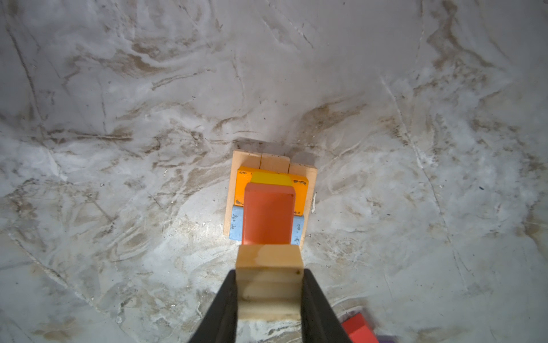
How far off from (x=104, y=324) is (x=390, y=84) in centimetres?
37.7

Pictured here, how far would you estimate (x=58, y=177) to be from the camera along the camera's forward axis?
0.185 metres

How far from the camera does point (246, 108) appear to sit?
6.70 inches

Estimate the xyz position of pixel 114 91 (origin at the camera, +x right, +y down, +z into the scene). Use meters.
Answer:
(-0.136, -0.065, 0.169)

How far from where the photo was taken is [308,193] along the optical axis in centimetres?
16.9

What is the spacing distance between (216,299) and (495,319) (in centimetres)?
31.8

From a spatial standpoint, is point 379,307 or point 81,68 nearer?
point 81,68

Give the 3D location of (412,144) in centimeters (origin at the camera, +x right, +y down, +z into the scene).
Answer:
(12.9, -2.2, 17.4)

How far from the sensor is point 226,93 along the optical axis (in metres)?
0.168

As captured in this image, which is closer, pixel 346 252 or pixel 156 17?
pixel 156 17

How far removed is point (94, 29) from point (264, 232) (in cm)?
20.7

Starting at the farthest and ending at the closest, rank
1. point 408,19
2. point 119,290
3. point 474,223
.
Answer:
point 119,290
point 474,223
point 408,19

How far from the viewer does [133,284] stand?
0.682 ft

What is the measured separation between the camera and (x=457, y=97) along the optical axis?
166 mm

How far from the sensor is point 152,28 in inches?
6.25

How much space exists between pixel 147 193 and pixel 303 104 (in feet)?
0.550

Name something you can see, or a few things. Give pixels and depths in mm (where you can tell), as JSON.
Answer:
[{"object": "orange block", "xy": [241, 190]}, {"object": "blue block", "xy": [235, 227], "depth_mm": 160}, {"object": "tan cube", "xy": [268, 258], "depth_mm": 88}]

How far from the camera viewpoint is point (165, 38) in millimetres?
160
